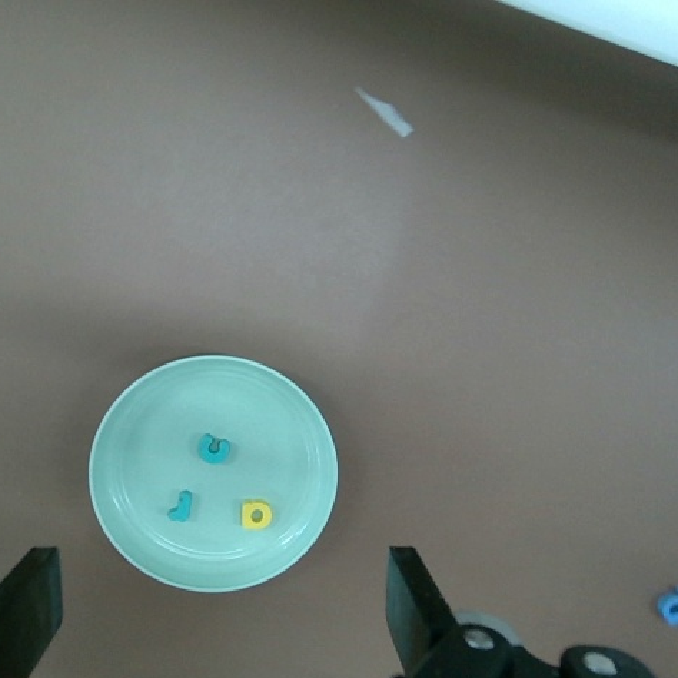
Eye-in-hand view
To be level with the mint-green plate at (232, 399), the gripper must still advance 11.5 inches.
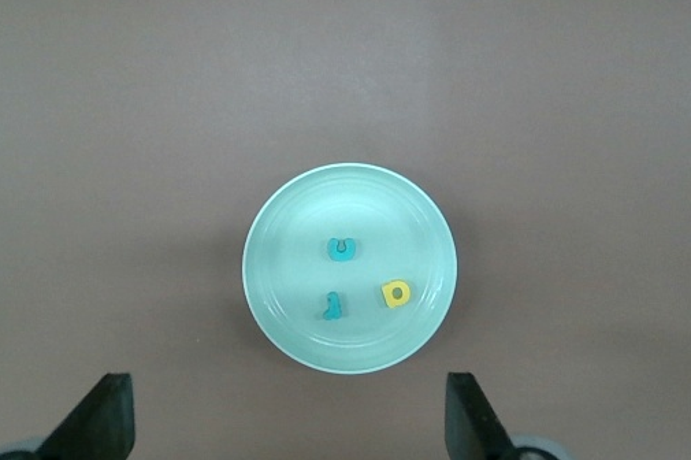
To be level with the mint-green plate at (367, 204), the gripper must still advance 13.5 inches.
